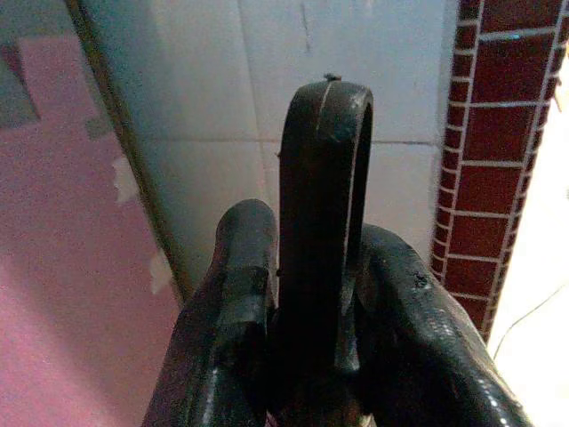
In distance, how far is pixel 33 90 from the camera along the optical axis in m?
0.258

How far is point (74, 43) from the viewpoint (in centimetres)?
29.1

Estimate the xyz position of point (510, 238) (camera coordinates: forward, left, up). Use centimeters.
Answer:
(34.3, -21.2, -2.5)

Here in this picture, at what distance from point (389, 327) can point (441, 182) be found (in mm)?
312

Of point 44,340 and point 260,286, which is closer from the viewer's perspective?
point 260,286

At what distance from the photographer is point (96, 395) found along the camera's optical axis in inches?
12.28

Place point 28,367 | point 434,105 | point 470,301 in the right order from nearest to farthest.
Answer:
point 28,367, point 434,105, point 470,301

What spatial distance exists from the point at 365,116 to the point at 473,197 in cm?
31.0

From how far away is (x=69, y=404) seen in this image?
0.944 ft

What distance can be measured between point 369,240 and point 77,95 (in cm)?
30.4

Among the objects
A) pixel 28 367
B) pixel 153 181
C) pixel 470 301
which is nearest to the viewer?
pixel 28 367

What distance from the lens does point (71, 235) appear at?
0.287m

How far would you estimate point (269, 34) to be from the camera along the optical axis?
13.09 inches

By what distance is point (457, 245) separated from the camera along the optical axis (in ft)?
1.206

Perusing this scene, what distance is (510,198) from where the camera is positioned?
0.323 m

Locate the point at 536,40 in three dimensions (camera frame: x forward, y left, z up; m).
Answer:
(0.259, -0.177, 0.122)

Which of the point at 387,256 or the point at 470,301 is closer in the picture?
the point at 387,256

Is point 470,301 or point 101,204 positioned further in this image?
point 470,301

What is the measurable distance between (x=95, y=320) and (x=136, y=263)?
0.065m

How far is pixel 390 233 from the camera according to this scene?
0.263ft

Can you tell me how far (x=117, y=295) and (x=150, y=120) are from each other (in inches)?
8.81

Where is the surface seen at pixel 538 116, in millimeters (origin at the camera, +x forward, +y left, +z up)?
(283, -196, 75)
